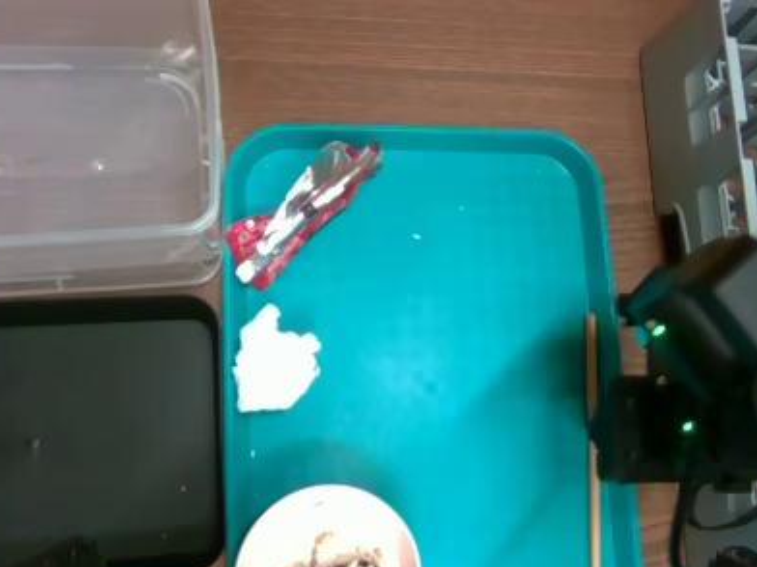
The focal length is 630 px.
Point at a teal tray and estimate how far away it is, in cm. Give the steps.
Location: (443, 286)
Edge pixels: (225, 412), (583, 391)
Span in the image = sqrt((583 - 225)**2 + (412 - 391)**2) = 359 px
Real span ~ 27.6 cm
Distance from the camera = focal length * real span / span in the image = 630 * 27.6 / 359 = 48.4 cm
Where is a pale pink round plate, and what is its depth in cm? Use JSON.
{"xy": [319, 510], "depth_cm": 43.2}
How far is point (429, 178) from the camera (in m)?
0.509
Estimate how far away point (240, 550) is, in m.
0.399
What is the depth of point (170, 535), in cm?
43.6
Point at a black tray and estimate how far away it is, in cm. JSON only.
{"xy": [6, 423], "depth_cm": 43.1}
